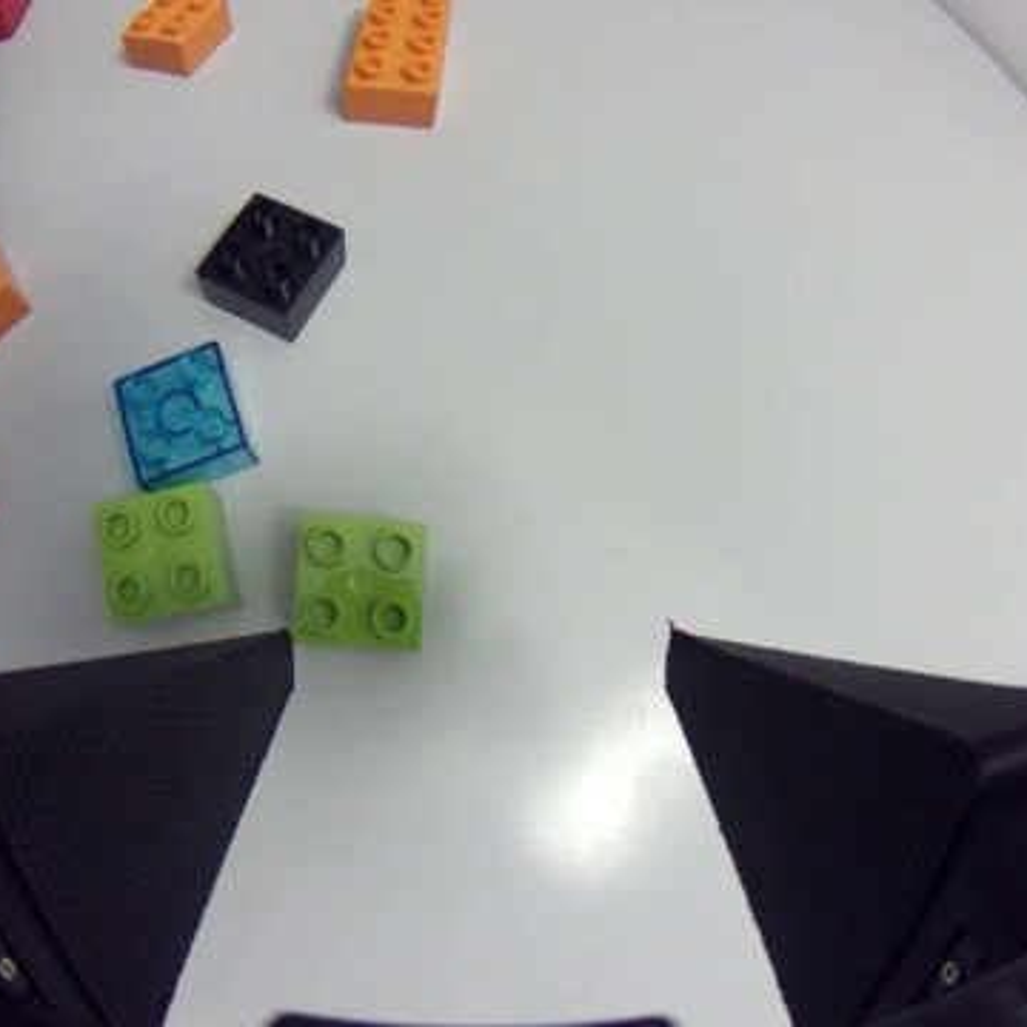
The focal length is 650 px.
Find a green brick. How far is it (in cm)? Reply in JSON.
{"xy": [358, 603], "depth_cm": 15.0}
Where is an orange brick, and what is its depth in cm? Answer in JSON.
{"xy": [395, 69], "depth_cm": 18.5}
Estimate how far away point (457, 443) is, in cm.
18.2
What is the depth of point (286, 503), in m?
0.17
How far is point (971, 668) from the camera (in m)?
0.20
